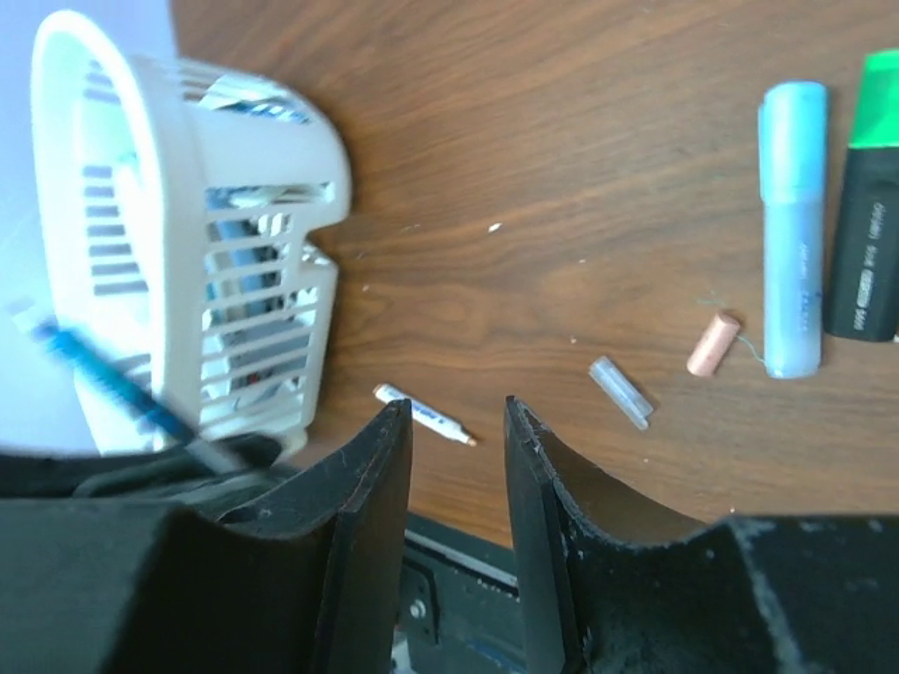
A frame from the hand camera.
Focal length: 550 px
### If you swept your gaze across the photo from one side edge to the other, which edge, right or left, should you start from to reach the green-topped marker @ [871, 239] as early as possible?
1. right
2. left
1

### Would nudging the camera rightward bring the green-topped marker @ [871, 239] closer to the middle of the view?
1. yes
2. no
1

